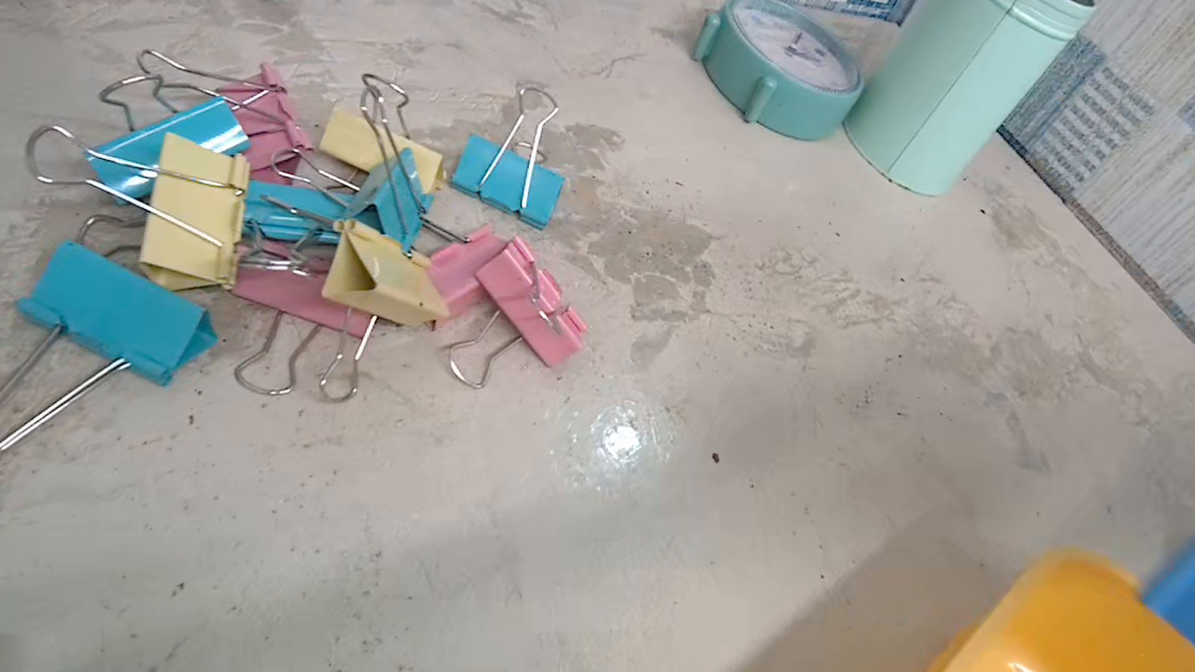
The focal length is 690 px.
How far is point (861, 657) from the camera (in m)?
0.280
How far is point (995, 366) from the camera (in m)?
0.448
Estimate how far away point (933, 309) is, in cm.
45.7
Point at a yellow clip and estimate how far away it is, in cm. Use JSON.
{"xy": [382, 281], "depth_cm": 24.5}
